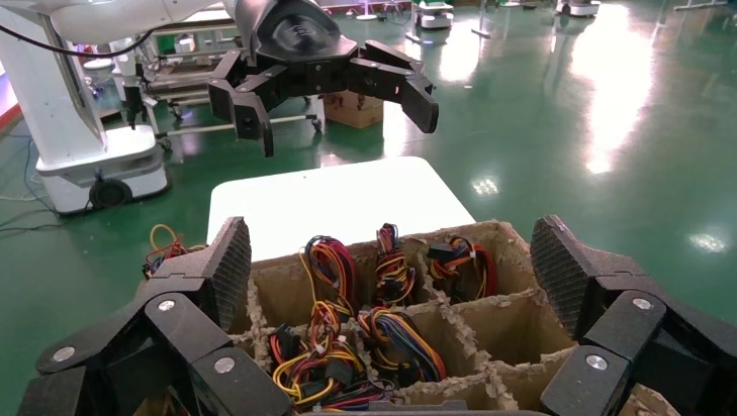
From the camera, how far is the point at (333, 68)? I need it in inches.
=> 12.7
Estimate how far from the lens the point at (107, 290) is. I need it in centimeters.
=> 193.6
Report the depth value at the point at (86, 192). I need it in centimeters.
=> 238.7
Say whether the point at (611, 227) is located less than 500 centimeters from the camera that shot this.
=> Yes.
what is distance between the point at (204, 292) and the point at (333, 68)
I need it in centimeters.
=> 24.7
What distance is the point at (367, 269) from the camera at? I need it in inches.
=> 18.8
